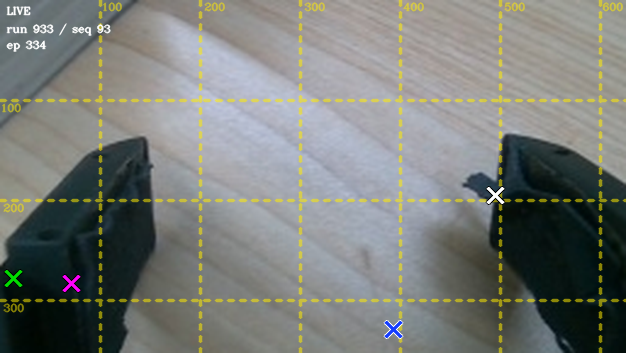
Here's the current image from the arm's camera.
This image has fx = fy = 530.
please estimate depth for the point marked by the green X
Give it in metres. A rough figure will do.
approximately 0.06 metres

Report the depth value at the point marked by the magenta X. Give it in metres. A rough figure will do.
approximately 0.06 metres

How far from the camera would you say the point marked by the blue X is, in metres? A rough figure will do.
approximately 0.10 metres

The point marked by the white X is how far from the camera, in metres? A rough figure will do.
approximately 0.09 metres

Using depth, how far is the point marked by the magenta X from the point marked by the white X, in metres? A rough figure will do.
approximately 0.07 metres

